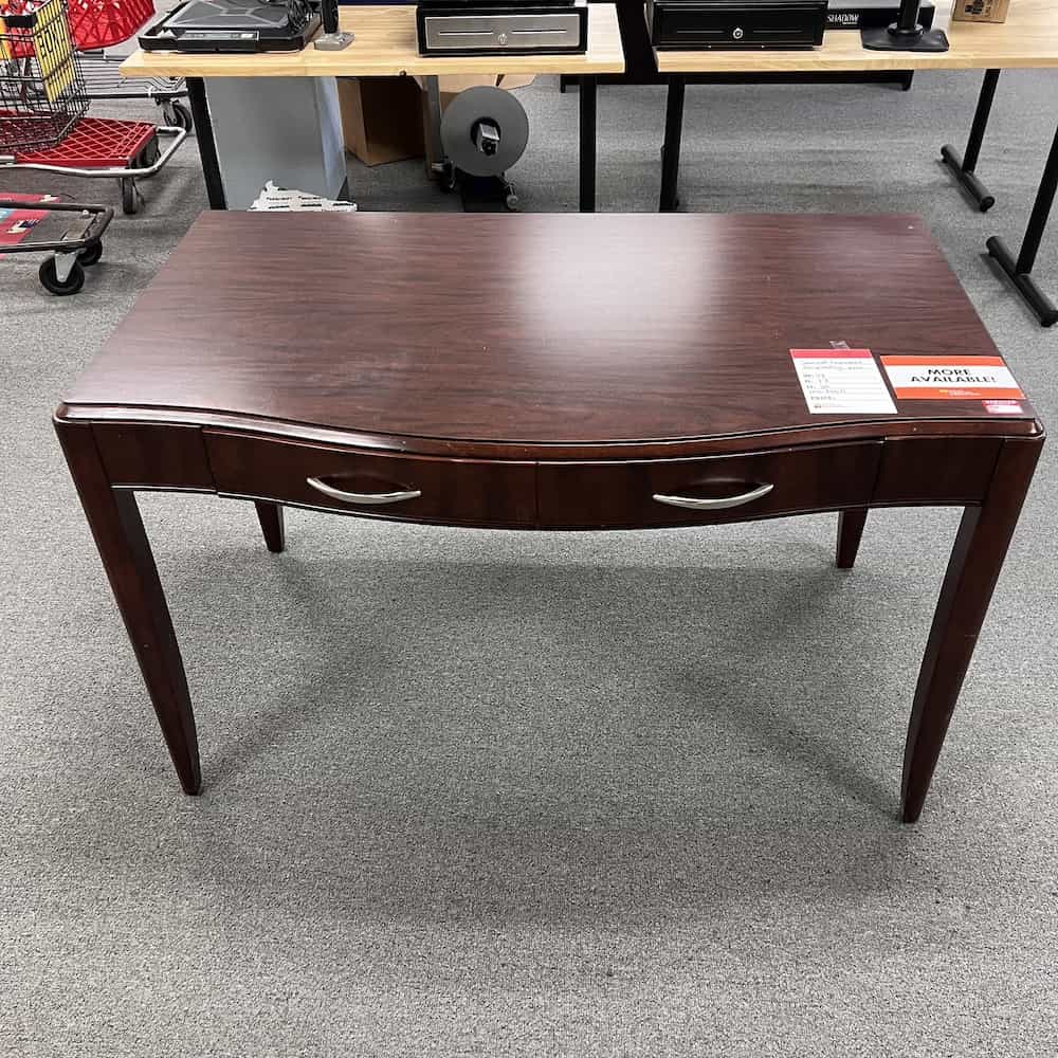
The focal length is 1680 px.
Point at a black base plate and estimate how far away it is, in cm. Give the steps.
Position in the image: (905, 40)
Edge pixels: (862, 39), (947, 41)
Apparent size = √((947 − 862)² + (41 − 39)²) = 85 px
Real size ≈ 18.7 cm
Depth = focal length × real size / apparent size = 1680 × 18.7 / 85 = 369.6 cm
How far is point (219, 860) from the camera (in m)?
2.807
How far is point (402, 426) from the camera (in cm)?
253.1
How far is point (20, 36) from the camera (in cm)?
380.7
